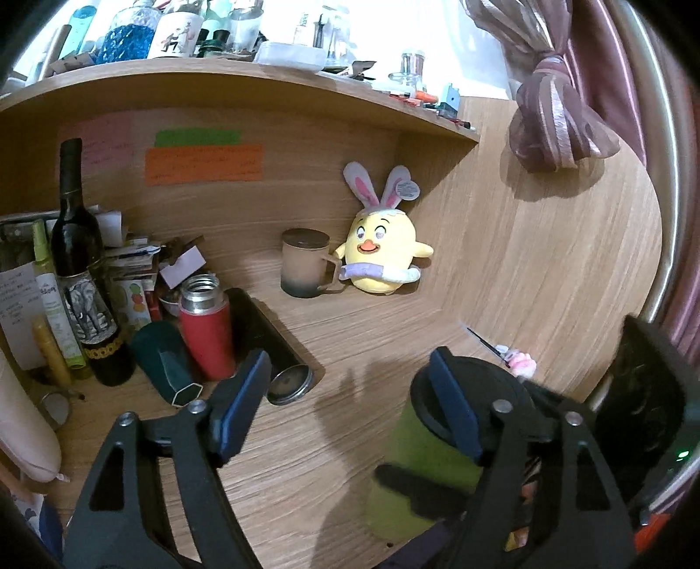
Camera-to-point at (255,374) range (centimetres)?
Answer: 9.4 cm
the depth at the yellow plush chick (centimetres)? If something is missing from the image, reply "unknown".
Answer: 51.4 cm
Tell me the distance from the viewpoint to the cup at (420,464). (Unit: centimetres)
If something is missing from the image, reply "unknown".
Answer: 10.7 cm
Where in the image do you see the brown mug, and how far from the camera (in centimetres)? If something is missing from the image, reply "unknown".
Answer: (306,263), 47.9 cm
